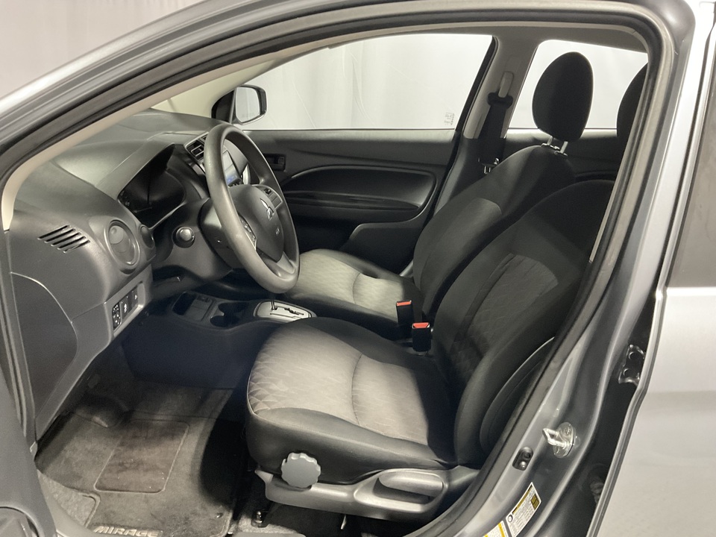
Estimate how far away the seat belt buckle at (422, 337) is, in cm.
156.3
